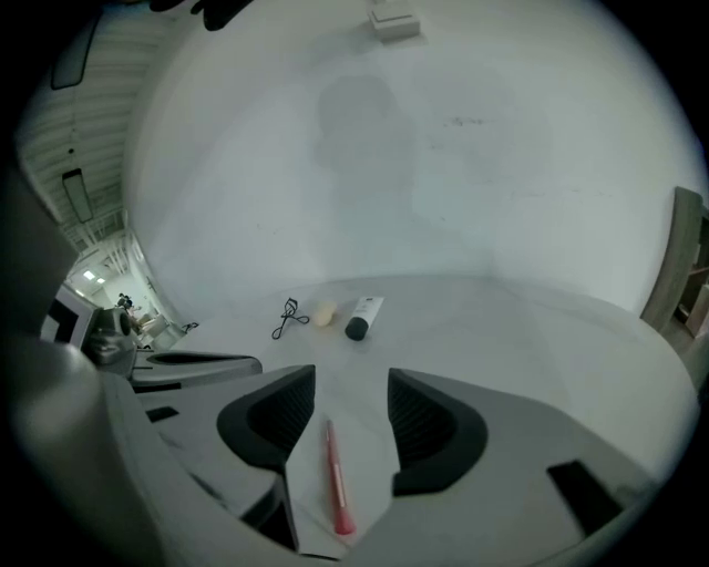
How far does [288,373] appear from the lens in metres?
0.092

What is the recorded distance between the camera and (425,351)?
20.5 cm

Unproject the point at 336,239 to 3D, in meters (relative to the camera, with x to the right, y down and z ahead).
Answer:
(-0.044, -0.103, 0.403)

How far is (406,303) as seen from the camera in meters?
0.302

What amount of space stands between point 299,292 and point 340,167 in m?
0.336

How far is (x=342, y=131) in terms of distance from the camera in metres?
0.276

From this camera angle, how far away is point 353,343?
0.253 meters

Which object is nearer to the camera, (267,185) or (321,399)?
(321,399)

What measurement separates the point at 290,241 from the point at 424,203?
0.354 metres

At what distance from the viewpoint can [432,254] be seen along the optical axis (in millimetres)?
345

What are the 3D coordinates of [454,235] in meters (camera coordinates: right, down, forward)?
(0.210, -0.097, 0.312)

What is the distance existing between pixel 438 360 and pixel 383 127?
1.338ft

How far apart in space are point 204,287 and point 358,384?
1052mm

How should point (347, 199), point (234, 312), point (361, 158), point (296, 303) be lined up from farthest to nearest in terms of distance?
point (234, 312), point (296, 303), point (347, 199), point (361, 158)

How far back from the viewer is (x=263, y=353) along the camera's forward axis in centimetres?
27.7

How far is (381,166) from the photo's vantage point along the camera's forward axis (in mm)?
296

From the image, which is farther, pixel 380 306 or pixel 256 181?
pixel 256 181
